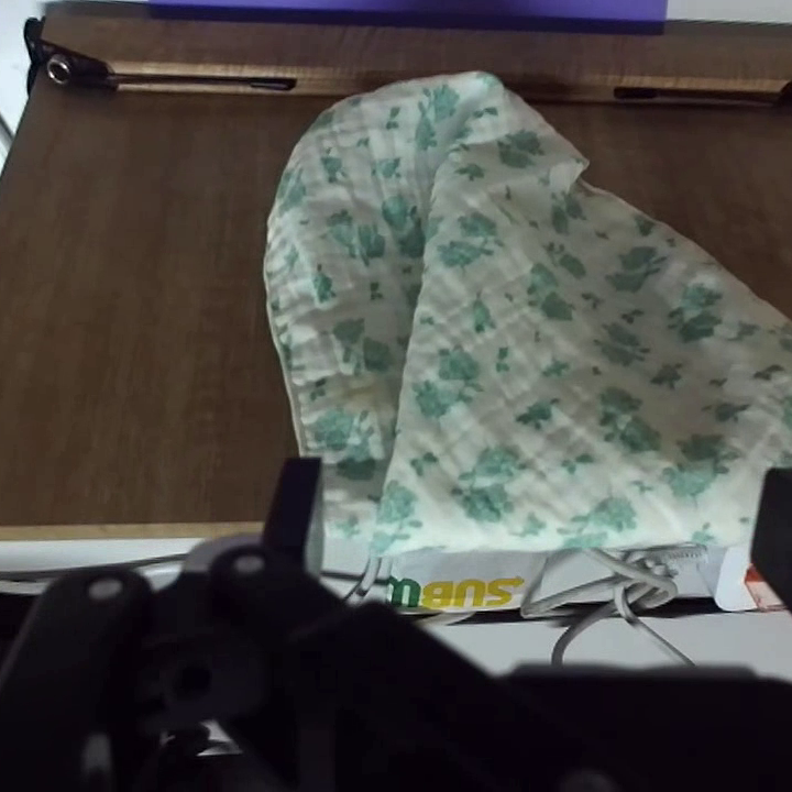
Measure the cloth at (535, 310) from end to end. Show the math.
Real span ≈ 17.9 cm
Endpoints: (271, 320), (765, 302)
Span in the image = √((765 − 271)² + (320 − 302)²) = 494 px
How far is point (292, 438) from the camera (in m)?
0.264
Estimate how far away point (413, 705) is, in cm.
8.2
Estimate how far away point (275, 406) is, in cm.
27.2
